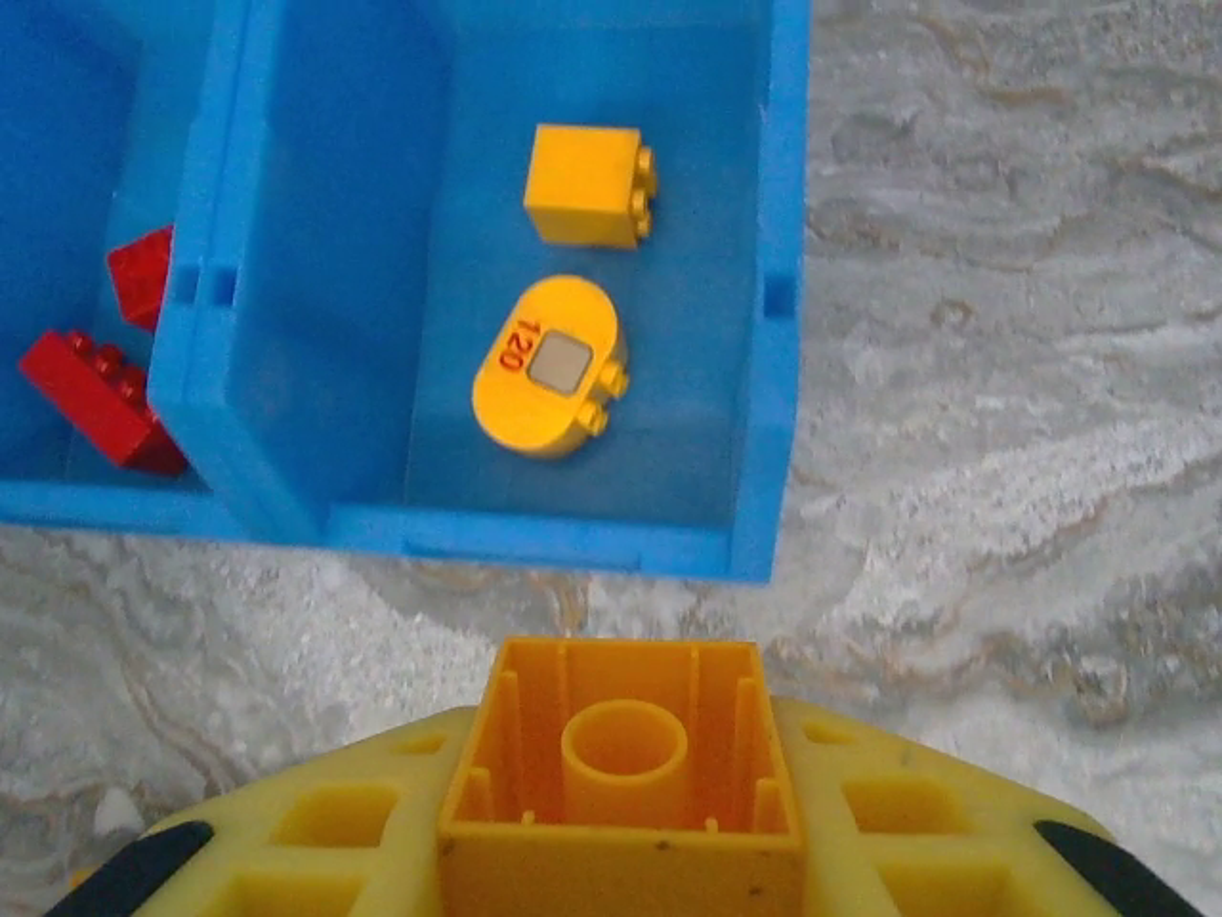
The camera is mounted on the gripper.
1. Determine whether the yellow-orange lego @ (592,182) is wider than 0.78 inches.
Yes
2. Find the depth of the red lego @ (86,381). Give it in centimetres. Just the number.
28.2
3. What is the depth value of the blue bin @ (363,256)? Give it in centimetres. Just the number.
25.1
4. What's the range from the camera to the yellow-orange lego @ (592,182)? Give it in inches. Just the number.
10.4
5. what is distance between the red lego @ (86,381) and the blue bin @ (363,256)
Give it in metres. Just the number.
0.127
